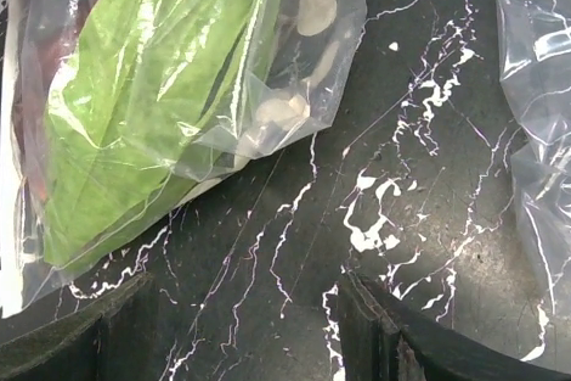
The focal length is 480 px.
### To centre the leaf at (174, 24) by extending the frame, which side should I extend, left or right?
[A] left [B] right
A

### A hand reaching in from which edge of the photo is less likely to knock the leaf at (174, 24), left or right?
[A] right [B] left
A

